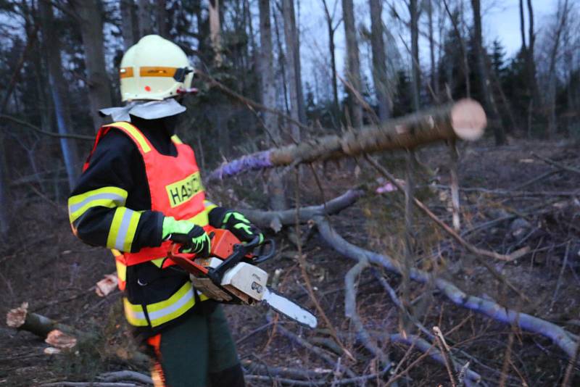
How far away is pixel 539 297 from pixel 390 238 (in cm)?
146

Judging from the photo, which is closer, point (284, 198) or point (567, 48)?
point (284, 198)

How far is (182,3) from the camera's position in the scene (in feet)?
45.9

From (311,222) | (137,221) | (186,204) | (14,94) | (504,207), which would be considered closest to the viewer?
(137,221)

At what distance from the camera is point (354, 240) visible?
502cm

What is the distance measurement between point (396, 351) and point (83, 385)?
79.0 inches

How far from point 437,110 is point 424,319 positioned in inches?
81.5

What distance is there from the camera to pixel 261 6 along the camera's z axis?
779cm

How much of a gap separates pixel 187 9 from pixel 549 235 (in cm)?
1354

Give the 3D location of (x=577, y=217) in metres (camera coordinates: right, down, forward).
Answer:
(2.64, 0.22, 3.88)

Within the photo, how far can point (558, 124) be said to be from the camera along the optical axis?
2195 centimetres

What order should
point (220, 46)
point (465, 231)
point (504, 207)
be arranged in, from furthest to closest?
point (220, 46) > point (465, 231) > point (504, 207)

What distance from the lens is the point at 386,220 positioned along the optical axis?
3.11m

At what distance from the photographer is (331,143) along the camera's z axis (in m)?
1.83

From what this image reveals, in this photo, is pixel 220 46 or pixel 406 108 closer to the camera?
pixel 406 108

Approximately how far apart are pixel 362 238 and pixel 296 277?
0.90m

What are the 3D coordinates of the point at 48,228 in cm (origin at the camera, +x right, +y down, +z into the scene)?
(-430, 63, 753)

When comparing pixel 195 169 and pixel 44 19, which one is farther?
pixel 44 19

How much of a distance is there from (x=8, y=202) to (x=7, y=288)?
230 centimetres

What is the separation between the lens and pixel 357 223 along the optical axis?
5.51 m

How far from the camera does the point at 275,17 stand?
16.6 metres

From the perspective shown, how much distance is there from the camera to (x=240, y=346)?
3523mm

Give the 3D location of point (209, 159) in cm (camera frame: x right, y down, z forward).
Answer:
(-221, -94, 1159)
